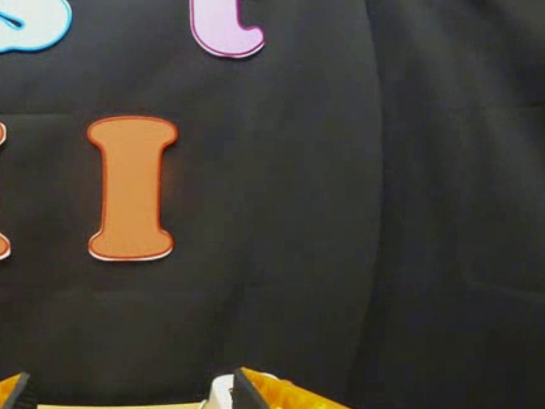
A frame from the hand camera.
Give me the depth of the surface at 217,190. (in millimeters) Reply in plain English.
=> In this image, the depth of the surface at 217,190 is roughly 756 mm.
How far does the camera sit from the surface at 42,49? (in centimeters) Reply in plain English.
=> The camera is separated from the surface at 42,49 by 59.1 cm.
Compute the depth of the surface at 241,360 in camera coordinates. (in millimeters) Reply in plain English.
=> The surface at 241,360 sits 821 mm from the camera.
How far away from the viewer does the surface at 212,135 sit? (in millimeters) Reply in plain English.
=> From the viewpoint of this photo, the surface at 212,135 is 742 mm away.
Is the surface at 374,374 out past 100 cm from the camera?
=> no
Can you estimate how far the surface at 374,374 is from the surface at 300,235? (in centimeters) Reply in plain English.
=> A string stretched from the surface at 300,235 to the surface at 374,374 would measure 41.7 cm.
